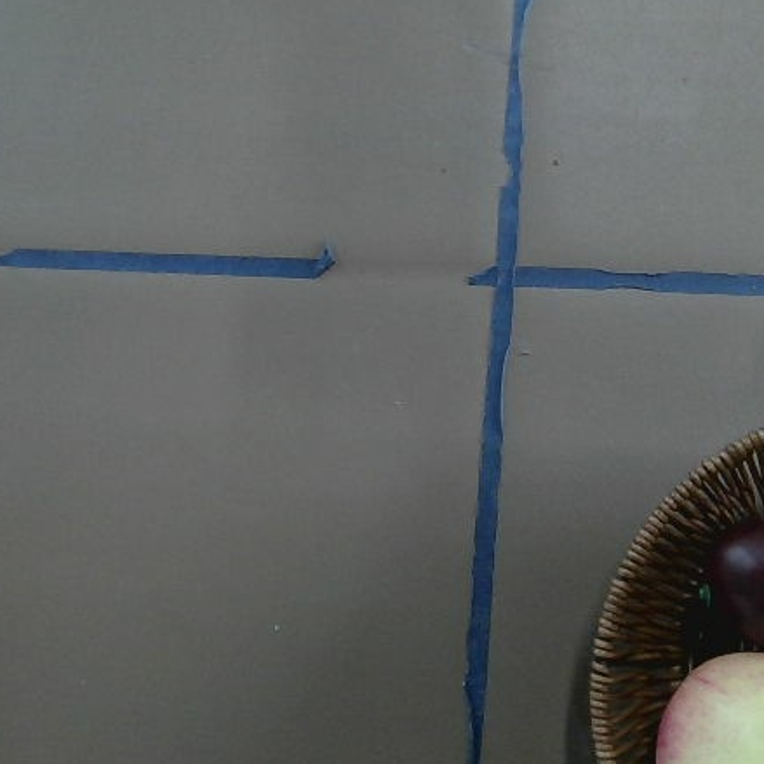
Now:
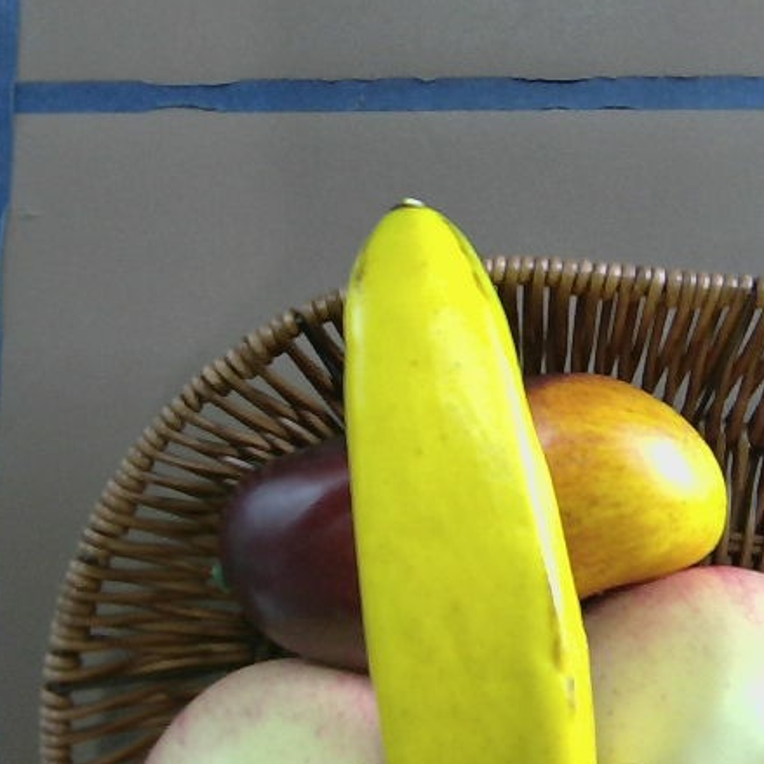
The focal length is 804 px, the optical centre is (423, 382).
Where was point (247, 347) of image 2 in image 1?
[735, 450]
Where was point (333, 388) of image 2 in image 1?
[762, 477]
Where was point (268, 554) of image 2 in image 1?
[762, 579]
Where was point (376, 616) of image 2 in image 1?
out of view
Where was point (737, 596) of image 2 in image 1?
out of view
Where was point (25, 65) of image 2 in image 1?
[521, 255]
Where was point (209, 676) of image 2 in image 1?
[668, 667]
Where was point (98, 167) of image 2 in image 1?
[571, 324]
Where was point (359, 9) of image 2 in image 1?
[751, 230]
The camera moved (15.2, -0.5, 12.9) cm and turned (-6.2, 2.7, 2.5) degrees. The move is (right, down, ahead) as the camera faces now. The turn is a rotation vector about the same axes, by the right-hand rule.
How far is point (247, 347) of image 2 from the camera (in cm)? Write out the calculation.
Same point in image 1: (735, 450)
Lens distortion: small
Corrected for the turn = (735, 450) rotated by (6.2, -2.7, -2.5) degrees = (692, 350)
Parallax in x = 692 - 247 = 445 px
Pixels from centre = 692 - 423 = 269 px
Depth = (focal length · move right - pixels from centre · move ahead) / parallax = (804 · 15.2 - 269 · 12.9) / 445 = (12220.8 - 3470.1) / 445 = 8750.7 / 445 = 19.7 cm
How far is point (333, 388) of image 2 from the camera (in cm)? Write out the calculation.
Same point in image 1: (762, 477)
Lens distortion: small
Corrected for the turn = (762, 477) rotated by (6.2, -2.7, -2.5) degrees = (718, 375)
Parallax in x = 718 - 333 = 385 px
Pixels from centre = 718 - 423 = 295 px
Depth = (focal length · move right - pixels from centre · move ahead) / parallax = (804 · 15.2 - 295 · 12.9) / 385 = (12220.8 - 3805.5) / 385 = 8415.3 / 385 = 21.9 cm
